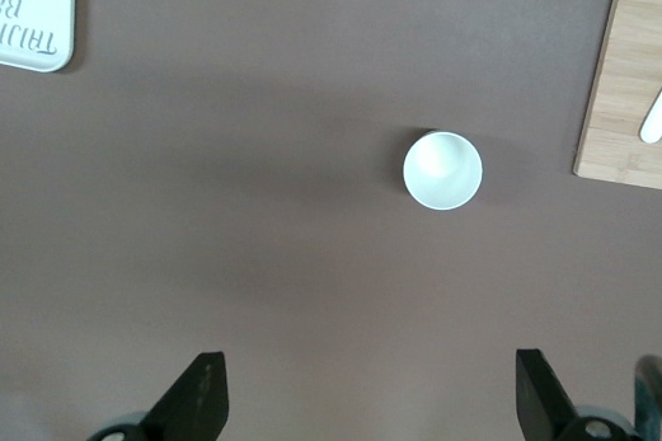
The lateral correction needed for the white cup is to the right.
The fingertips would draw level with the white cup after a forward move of 38.3 centimetres.
